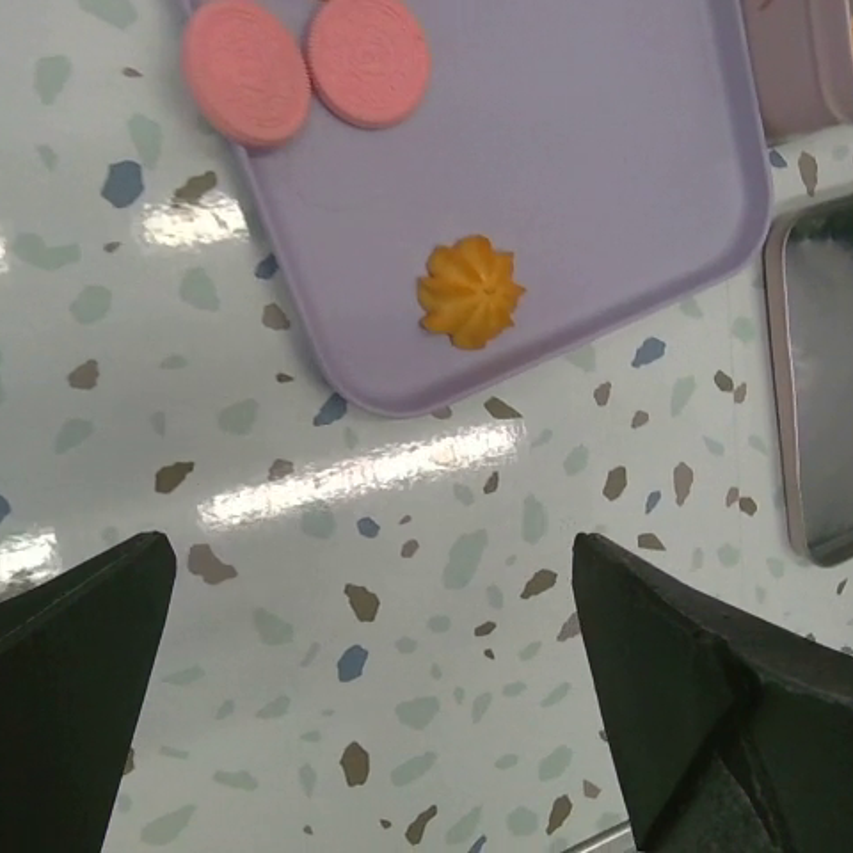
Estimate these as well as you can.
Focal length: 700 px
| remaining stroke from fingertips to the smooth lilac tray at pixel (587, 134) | 19.7 cm |
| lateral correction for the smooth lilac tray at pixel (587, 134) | right |
